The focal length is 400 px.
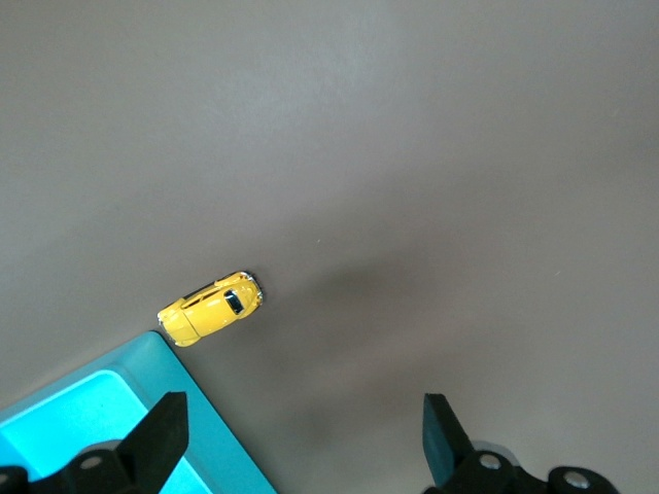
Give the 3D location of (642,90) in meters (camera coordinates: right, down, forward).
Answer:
(0.305, -0.160, 0.391)

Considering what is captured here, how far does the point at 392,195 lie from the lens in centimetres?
40.7

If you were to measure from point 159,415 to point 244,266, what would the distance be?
29.5cm

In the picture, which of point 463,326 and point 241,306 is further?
point 463,326

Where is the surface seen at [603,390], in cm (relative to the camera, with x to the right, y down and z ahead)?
(32.6, 16.7, 47.5)

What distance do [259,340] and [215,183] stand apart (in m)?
0.175

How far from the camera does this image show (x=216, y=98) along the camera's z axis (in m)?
0.377

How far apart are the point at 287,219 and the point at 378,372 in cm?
20.2

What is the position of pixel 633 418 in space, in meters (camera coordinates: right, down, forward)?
(0.370, 0.205, 0.486)

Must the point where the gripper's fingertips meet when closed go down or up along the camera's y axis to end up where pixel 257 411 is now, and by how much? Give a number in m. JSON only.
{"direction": "down", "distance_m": 0.124}

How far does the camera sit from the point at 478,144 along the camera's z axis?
15.67 inches

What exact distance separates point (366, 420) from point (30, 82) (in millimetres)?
490

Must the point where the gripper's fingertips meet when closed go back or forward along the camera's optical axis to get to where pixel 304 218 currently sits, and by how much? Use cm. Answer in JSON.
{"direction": "forward", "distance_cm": 24.5}

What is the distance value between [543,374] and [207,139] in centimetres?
45.5

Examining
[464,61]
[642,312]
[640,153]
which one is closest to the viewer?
[464,61]

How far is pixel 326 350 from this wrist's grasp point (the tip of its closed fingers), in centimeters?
28.7

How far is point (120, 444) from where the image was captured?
0.116m

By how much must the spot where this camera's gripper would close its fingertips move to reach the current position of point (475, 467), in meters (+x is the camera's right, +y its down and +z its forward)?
(0.047, -0.007, -0.063)

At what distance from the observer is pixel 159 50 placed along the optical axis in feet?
1.198

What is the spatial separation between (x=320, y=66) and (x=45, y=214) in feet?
1.017

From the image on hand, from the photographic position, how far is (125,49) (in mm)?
364

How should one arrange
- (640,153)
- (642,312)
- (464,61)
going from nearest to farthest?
1. (464,61)
2. (640,153)
3. (642,312)

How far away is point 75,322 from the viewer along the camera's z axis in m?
0.428

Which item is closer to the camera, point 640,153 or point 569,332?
point 640,153

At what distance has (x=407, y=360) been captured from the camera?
454mm

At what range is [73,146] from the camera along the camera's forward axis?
38.2cm

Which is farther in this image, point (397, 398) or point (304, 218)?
point (397, 398)
